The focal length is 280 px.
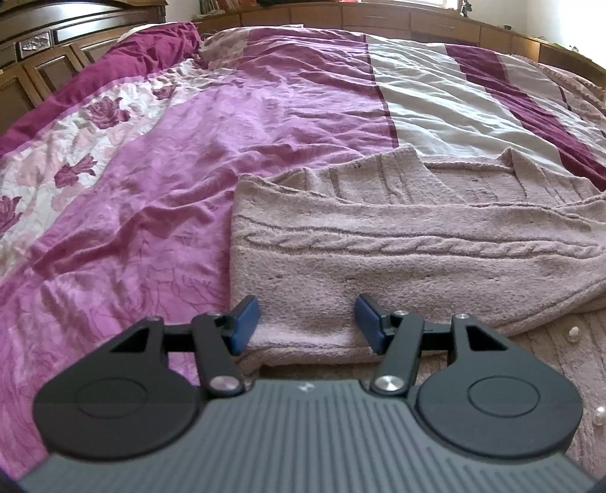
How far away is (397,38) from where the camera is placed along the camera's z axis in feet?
5.60

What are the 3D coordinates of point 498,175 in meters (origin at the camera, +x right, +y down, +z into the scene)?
(0.222, -0.067, 0.268)

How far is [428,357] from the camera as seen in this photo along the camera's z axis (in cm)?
13.0

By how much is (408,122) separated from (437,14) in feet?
7.01

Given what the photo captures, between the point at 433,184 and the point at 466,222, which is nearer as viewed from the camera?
the point at 466,222

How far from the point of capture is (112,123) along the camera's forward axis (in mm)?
480

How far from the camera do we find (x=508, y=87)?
1.909 ft

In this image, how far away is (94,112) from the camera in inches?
18.13

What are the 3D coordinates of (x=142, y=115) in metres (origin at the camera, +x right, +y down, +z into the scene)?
(-0.387, -0.275, 0.539)

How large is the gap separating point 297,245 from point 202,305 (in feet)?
0.25

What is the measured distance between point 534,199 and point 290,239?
262mm

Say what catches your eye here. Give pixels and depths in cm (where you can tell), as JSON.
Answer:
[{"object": "pale pink cable-knit cardigan", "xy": [398, 243]}, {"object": "bedspread", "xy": [235, 125], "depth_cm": 38.0}]

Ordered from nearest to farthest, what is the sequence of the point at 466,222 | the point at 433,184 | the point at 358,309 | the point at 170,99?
the point at 358,309 → the point at 466,222 → the point at 433,184 → the point at 170,99

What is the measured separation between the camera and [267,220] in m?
0.21

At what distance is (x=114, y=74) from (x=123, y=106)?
0.14m

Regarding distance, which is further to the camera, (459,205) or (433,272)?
(459,205)

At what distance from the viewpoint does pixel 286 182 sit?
258 mm

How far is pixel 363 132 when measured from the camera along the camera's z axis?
1.174ft
